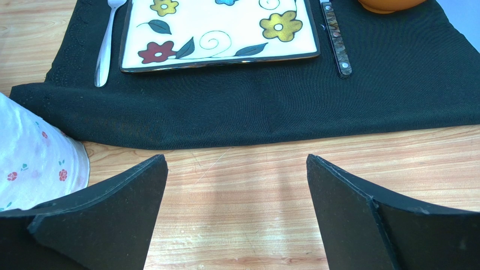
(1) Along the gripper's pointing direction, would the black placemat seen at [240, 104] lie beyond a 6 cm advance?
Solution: Yes.
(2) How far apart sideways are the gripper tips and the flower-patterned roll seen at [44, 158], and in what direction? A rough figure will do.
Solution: 14 cm left.
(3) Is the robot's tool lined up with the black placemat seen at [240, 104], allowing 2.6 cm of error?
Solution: No.
